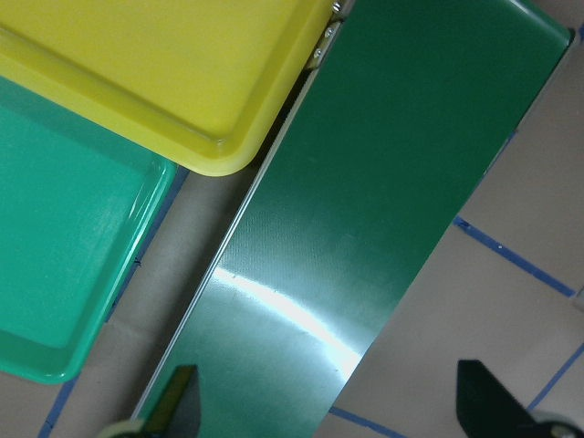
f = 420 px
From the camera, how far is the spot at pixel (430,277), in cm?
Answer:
approximately 42.6 centimetres
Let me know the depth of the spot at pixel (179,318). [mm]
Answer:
approximately 400 millimetres
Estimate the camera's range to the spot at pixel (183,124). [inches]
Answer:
approximately 13.5 inches
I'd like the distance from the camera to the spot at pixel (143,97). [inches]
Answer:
approximately 13.1 inches
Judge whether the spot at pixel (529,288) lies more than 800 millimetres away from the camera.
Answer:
nope
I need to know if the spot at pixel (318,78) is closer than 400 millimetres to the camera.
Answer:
yep
